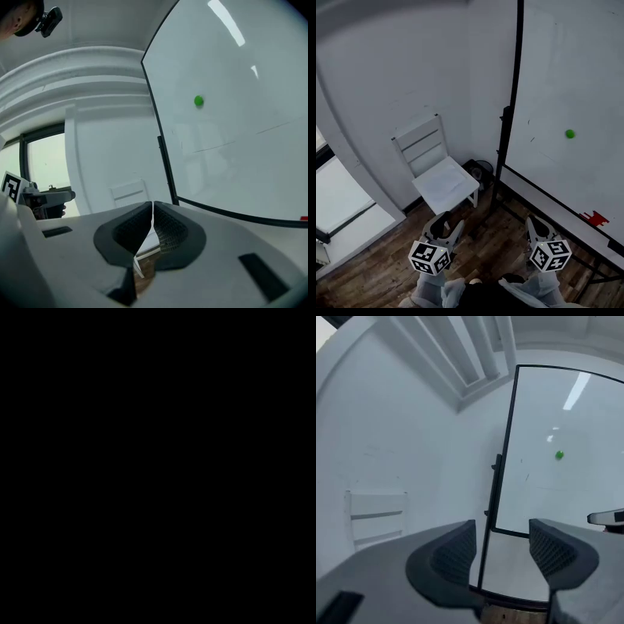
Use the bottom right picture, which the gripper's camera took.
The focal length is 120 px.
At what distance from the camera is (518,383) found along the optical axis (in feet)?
1.682

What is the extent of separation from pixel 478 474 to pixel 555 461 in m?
0.594

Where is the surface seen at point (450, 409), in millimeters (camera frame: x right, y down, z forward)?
(-193, -541, 1027)

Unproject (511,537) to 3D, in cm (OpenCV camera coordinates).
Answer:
(26.7, 48.1, 73.2)

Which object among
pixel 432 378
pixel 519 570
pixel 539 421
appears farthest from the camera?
pixel 432 378

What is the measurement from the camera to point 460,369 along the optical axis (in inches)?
38.19

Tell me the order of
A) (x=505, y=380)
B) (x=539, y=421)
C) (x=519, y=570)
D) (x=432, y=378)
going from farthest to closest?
(x=505, y=380), (x=432, y=378), (x=519, y=570), (x=539, y=421)

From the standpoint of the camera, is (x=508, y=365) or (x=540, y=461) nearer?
(x=540, y=461)

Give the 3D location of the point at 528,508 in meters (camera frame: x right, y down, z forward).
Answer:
(0.228, 0.163, 0.428)

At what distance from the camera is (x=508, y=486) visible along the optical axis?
47.6 centimetres

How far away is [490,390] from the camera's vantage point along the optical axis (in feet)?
3.242

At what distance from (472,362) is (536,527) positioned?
4.325ft

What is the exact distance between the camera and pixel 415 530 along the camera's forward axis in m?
0.837

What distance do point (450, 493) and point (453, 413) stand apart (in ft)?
2.346

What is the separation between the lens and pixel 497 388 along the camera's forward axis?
3.138 ft

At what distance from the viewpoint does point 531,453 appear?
44.7 centimetres

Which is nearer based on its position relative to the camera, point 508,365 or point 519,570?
point 519,570

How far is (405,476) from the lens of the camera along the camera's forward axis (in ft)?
2.510

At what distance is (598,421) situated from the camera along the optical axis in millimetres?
310

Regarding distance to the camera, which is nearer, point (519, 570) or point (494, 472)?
point (494, 472)

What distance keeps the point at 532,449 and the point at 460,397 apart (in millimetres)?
985

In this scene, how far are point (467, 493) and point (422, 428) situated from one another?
577 millimetres

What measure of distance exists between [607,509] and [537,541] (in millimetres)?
550
